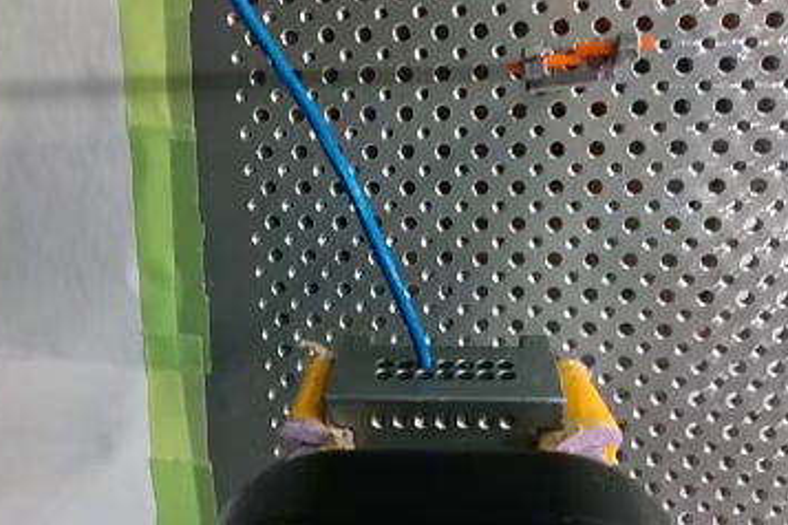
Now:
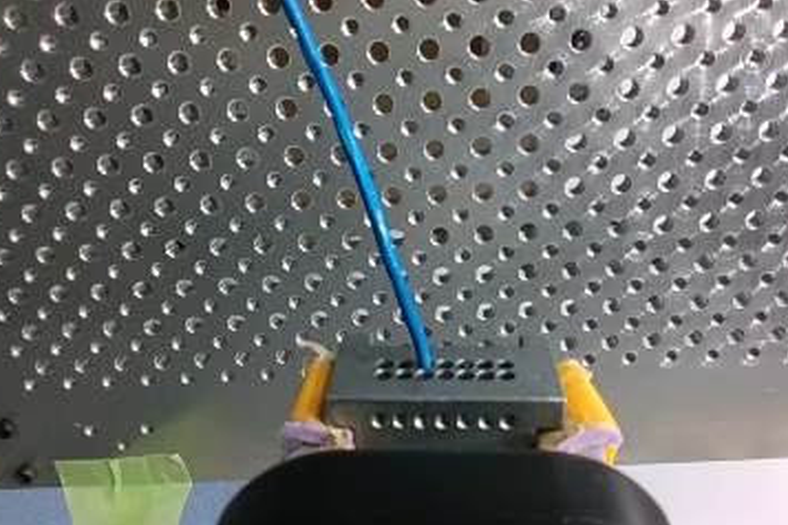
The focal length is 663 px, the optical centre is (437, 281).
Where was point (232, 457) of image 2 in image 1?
out of view
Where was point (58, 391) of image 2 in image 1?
out of view
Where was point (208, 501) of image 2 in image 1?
out of view
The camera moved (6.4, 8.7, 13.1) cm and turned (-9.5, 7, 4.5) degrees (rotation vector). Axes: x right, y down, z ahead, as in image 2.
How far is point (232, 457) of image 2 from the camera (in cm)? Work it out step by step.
Same point in image 1: out of view, so can't triangulate
Estimated depth ~ 35.7 cm
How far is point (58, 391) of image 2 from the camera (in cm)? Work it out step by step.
Same point in image 1: out of view, so can't triangulate
Estimated depth ~ 33.8 cm
